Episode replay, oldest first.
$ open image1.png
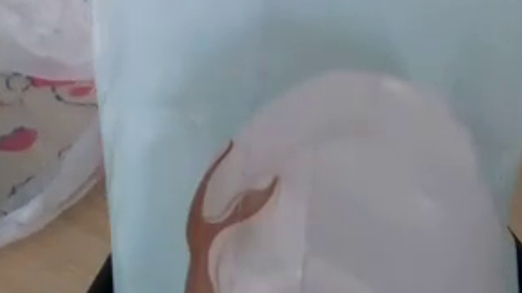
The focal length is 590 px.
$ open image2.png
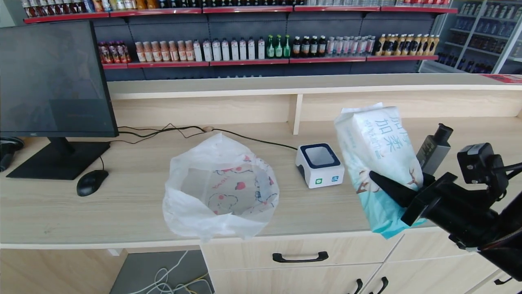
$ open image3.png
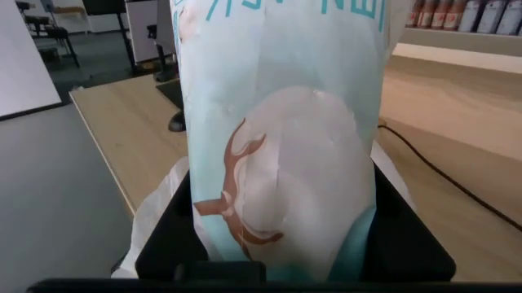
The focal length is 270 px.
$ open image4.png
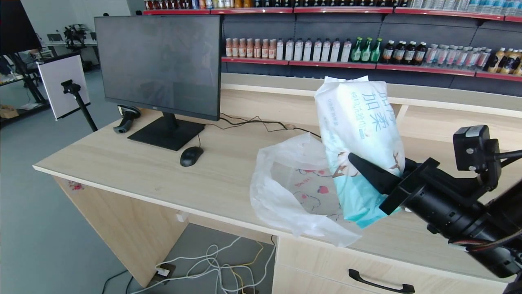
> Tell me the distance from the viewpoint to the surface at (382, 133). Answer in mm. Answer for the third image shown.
549 mm
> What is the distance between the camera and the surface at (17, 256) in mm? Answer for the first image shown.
335 mm
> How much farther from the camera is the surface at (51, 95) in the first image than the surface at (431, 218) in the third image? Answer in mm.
61 mm
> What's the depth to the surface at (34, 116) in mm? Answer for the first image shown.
431 mm
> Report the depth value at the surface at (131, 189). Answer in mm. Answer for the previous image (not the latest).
427 mm
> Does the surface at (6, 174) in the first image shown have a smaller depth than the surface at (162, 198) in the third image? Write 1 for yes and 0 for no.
0
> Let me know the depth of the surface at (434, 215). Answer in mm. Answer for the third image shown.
390 mm
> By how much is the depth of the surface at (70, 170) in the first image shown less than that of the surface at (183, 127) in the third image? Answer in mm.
256 mm
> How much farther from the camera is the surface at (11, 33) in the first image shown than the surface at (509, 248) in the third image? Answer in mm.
140 mm
